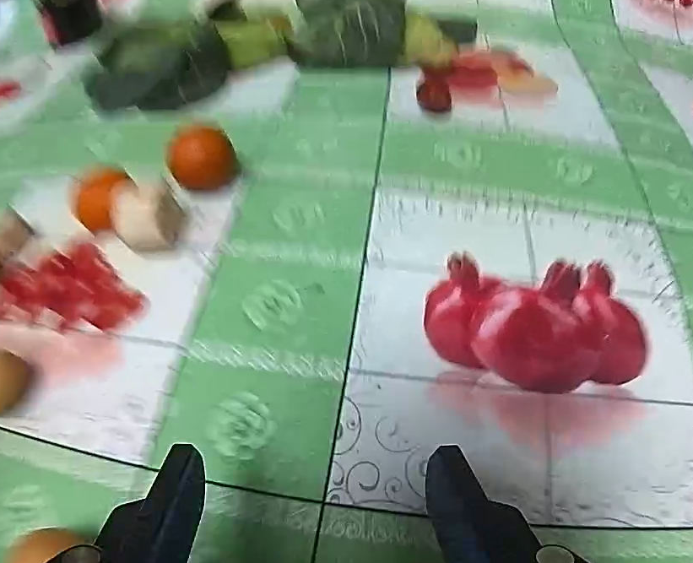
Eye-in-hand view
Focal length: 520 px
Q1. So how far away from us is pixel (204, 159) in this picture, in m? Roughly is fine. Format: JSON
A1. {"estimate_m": 0.22}

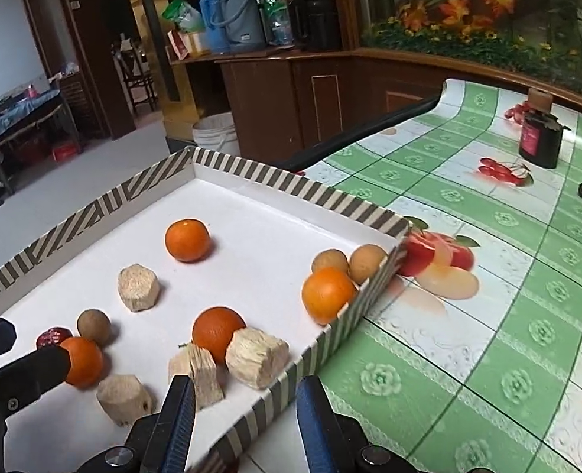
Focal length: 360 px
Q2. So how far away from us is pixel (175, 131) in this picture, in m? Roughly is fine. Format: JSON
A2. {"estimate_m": 2.24}

